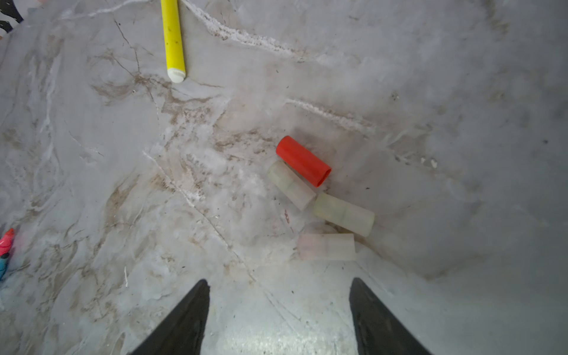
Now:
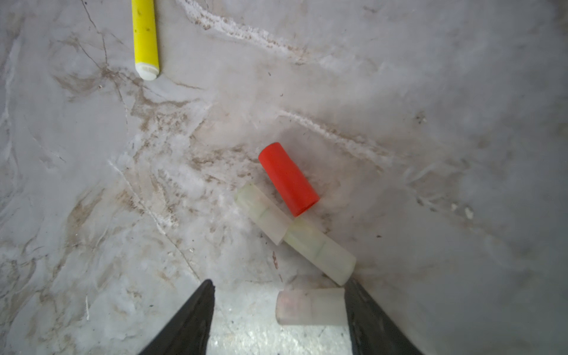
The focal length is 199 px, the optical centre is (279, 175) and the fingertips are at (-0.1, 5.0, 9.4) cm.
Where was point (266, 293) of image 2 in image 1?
[281, 243]
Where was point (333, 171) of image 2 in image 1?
[330, 142]
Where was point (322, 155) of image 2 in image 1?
[321, 130]
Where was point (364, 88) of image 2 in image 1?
[351, 77]
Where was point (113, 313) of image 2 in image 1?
[149, 278]
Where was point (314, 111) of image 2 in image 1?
[313, 98]
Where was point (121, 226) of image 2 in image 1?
[155, 204]
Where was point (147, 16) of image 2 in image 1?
[176, 31]
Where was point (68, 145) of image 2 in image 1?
[105, 142]
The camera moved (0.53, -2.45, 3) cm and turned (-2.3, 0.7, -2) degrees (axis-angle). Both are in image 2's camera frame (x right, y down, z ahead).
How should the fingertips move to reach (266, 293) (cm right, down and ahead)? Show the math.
Same point in image 1: (281, 243)
Lens distortion: small
Without the rotation = (281, 243) rotated by (2.3, -0.7, 2) degrees = (276, 234)
Parallax in y = 234 - 293 = -59 px
Pixels from centre = 234 - 175 = 59 px
Depth = (focal length * move down - pixels from centre * move ahead) / parallax = (199 * (-2.45) - 59 * 3) / (-59) = (-487.55 - 177) / (-59) = -664.55 / (-59) = 11.3 cm
Right of the camera: about -0.7 cm
Down from the camera: about 6.3 cm
From the fingertips = (right, down, depth) - fingertips = (-0.7, 6.3, 11.3) - (-0.1, 5.0, 9.4) = (-0.6, 1.3, 1.9) cm
Between the fingers? no
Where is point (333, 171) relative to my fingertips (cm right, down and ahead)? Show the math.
Same point in image 1: (330, 142)
Lens distortion: small
Without the rotation = (330, 142) rotated by (2.3, -0.7, 2) degrees = (329, 136)
Parallax in y = 136 - 171 = -35 px
Pixels from centre = 136 - 175 = -39 px
Depth = (focal length * move down - pixels from centre * move ahead) / parallax = (199 * (-2.45) - (-39) * 3) / (-35) = (-487.55 - (-117)) / (-35) = -370.55 / (-35) = 10.6 cm
Right of the camera = (x - centre x) * depth / focal length = (333 - 279) * 10.6 / 199 = 2.9 cm
Down from the camera = (y - centre y) * depth / focal length = (171 - 175) * 10.6 / 199 = -0.2 cm
From the fingertips = (right, down, depth) - fingertips = (2.9, -0.2, 10.6) - (-0.1, 5.0, 9.4) = (3.0, -5.2, 1.2) cm
Between the fingers? no
